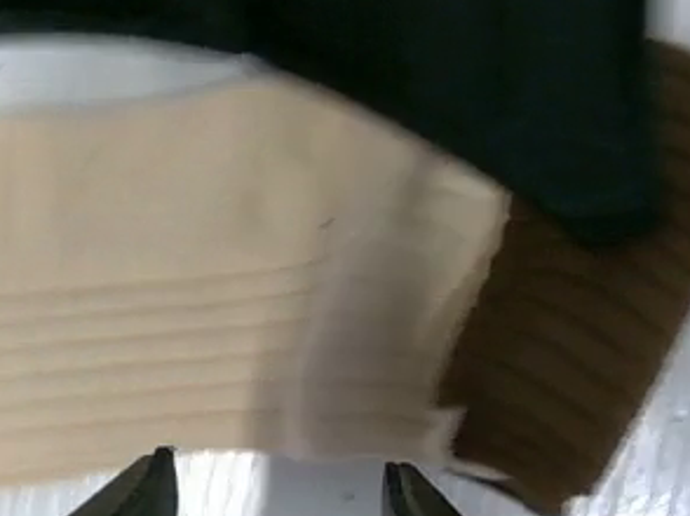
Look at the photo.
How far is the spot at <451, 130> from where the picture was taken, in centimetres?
Maybe 15.4 centimetres.

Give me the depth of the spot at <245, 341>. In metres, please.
Close to 0.196 metres.

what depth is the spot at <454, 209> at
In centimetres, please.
That's 18.9 centimetres.

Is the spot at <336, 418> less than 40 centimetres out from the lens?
yes

